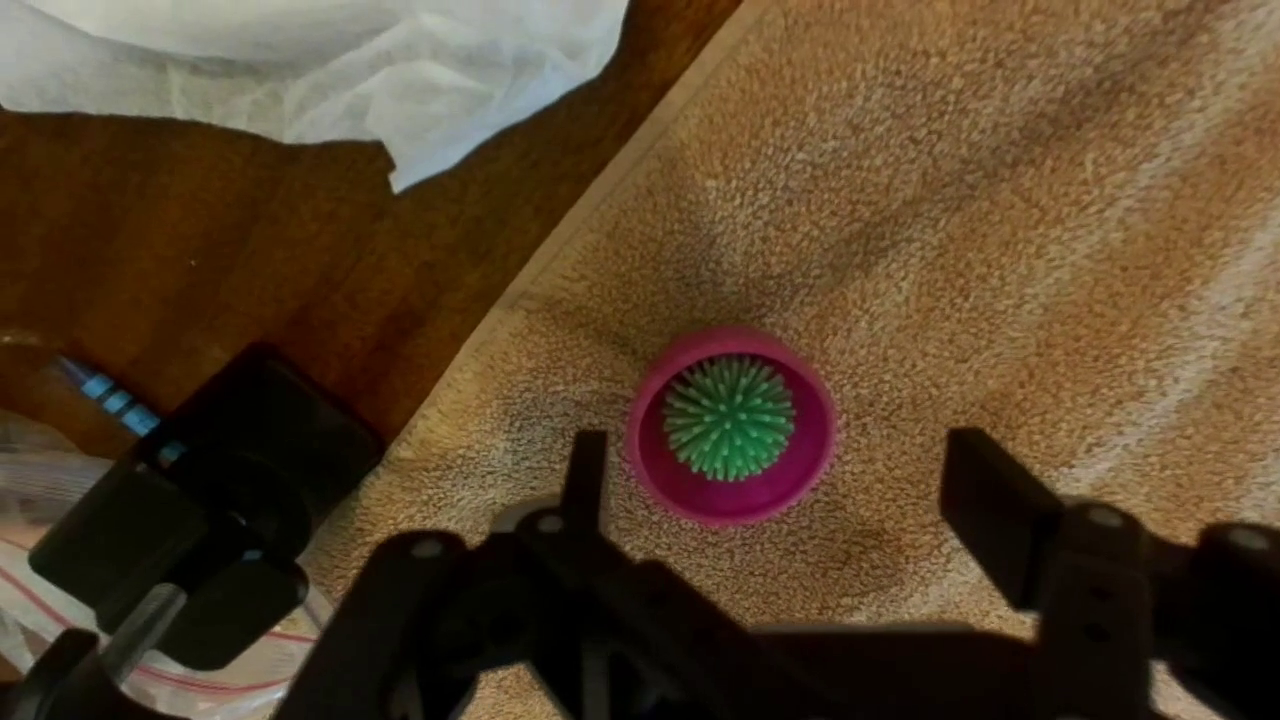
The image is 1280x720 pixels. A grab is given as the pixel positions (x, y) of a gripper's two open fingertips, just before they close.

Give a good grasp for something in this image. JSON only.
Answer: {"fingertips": [[595, 417], [852, 366]]}

